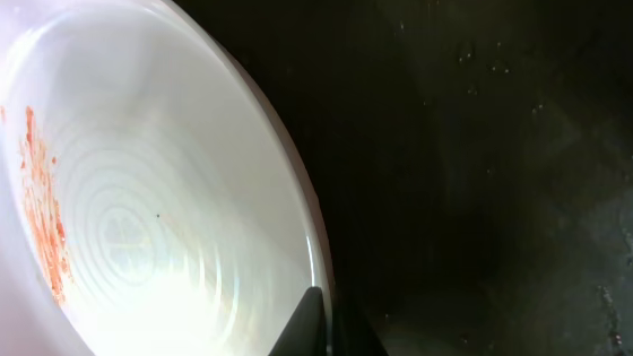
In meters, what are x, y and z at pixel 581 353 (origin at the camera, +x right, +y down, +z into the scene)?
(0.057, 0.038, 0.077)

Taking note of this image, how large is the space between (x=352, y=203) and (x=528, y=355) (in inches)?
2.14

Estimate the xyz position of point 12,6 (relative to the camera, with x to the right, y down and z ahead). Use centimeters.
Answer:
(-11.4, -6.5, 13.9)

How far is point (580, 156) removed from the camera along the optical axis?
0.070 m

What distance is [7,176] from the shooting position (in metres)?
0.173

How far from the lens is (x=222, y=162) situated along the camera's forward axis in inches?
4.47

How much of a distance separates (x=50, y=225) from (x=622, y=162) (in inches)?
7.97

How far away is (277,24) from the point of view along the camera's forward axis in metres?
0.100

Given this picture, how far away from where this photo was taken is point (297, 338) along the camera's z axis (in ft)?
0.221

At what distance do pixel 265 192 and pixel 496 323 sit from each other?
69mm

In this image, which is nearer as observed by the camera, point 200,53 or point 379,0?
point 379,0

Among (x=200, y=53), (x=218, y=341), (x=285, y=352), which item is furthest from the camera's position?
(x=218, y=341)

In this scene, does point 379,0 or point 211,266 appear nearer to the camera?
point 379,0

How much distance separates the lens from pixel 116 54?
0.418 ft

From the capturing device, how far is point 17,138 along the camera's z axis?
0.165m

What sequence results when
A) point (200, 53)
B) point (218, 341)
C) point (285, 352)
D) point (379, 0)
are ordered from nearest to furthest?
point (285, 352) → point (379, 0) → point (200, 53) → point (218, 341)

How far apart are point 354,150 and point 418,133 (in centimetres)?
1.8

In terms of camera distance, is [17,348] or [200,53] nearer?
[200,53]

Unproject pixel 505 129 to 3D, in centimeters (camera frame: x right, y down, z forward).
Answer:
(4.0, -1.0, 7.6)

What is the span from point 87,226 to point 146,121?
6.0 centimetres

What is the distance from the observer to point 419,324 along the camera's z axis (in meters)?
0.096

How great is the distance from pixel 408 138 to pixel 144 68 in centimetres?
9.0

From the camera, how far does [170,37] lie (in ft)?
0.375
